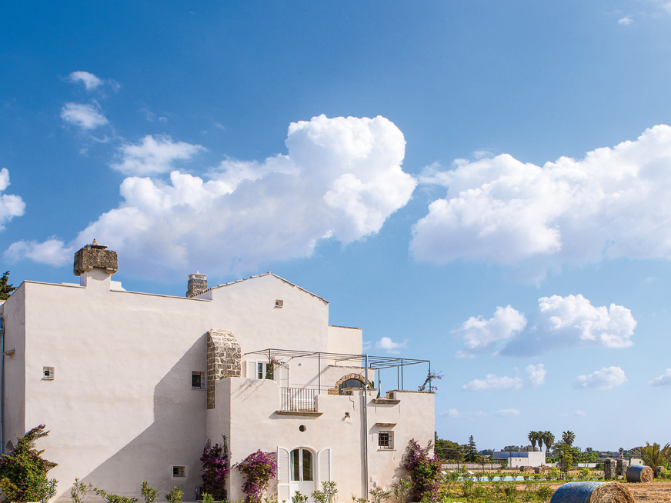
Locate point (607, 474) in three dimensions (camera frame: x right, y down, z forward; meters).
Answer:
(15.20, 12.46, 43.75)

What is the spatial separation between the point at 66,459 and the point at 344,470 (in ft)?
30.6

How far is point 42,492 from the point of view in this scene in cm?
2364

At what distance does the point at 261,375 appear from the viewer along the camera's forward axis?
98.0 ft

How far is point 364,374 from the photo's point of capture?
29.2 m

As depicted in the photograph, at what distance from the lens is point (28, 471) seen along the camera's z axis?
24.0 meters

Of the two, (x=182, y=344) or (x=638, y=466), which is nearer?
(x=182, y=344)

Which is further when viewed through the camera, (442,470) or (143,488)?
(442,470)

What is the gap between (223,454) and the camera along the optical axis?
85.1ft

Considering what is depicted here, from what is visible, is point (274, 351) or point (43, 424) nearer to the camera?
point (43, 424)

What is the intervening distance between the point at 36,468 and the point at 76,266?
23.2 feet

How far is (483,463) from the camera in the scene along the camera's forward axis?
6931 cm

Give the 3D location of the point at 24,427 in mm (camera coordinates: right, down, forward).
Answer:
(-10086, 5697, 24917)

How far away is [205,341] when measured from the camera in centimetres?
2876

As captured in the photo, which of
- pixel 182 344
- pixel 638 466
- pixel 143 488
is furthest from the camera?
pixel 638 466

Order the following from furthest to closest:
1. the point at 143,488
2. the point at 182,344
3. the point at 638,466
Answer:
the point at 638,466
the point at 182,344
the point at 143,488

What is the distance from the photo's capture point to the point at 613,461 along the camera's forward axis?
45197mm

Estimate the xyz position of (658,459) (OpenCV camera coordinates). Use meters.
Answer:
(18.46, 11.91, 44.79)

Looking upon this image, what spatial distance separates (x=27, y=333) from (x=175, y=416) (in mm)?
6021

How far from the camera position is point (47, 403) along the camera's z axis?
2535 centimetres

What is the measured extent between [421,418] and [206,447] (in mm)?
7935

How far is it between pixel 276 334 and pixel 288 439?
5341 mm

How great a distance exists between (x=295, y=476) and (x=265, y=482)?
1.42m
